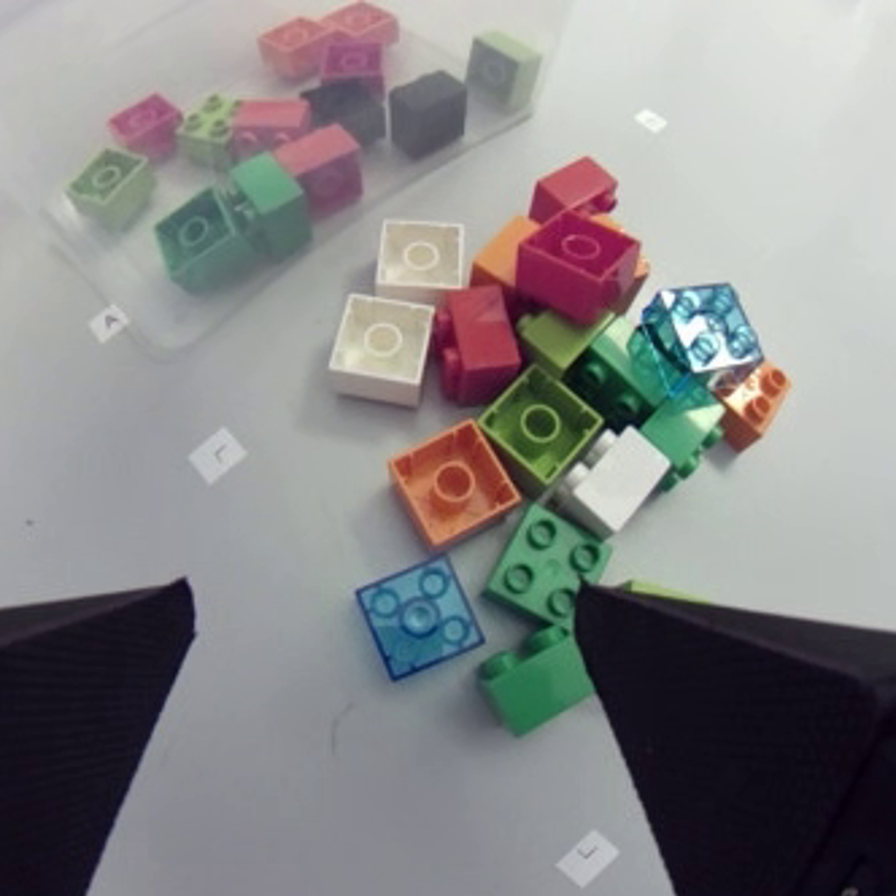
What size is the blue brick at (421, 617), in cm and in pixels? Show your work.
Actual span ≈ 3.1 cm
Edge pixels: (373, 637), (466, 599)
Span in pixels = sqrt((466 - 373)^2 + (637 - 599)^2) = 100 px
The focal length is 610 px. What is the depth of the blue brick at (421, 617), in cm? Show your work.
Distance from the camera = focal length * actual span / span in pixels = 610 * 3.1 / 100 = 18.9 cm
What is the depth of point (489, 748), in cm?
18.3
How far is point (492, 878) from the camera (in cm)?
16.6
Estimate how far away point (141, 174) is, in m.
0.151
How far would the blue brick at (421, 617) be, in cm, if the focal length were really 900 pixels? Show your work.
Distance from the camera = focal length * actual span / span in pixels = 900 * 3.1 / 100 = 27.9 cm
